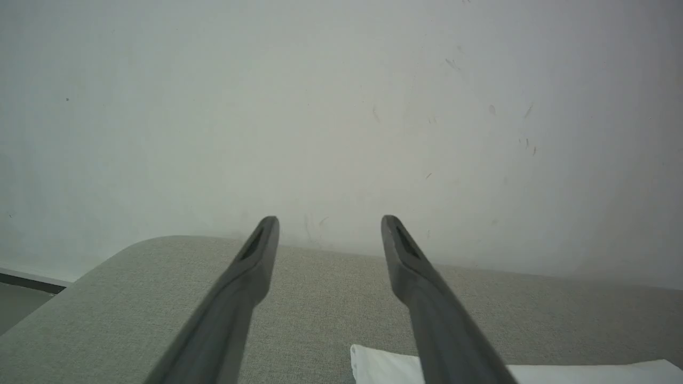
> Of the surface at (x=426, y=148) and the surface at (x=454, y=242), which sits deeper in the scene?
surface at (x=454, y=242)
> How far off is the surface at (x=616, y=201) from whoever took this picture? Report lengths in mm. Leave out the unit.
477
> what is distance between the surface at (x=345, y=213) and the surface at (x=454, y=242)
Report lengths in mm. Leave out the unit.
234
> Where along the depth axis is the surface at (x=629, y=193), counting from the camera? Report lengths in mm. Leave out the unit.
469
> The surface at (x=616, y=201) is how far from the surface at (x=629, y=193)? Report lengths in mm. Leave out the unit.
28
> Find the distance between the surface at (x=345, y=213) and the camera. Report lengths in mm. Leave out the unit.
520
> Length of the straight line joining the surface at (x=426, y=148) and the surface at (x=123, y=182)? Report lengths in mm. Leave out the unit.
604
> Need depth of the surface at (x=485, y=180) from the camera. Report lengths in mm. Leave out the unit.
486
